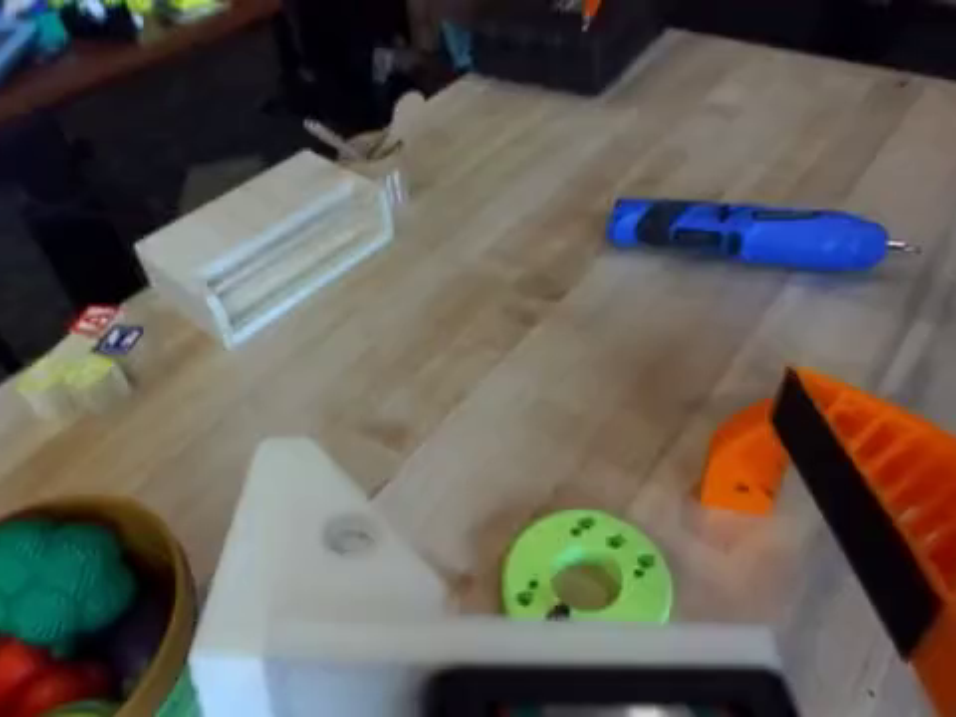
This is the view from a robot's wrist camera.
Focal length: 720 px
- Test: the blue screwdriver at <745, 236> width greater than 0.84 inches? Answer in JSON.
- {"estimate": true}
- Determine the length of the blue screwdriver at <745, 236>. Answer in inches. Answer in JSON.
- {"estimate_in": 9.1}
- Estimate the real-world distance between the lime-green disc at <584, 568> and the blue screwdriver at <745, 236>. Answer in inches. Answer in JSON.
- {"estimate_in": 12.3}
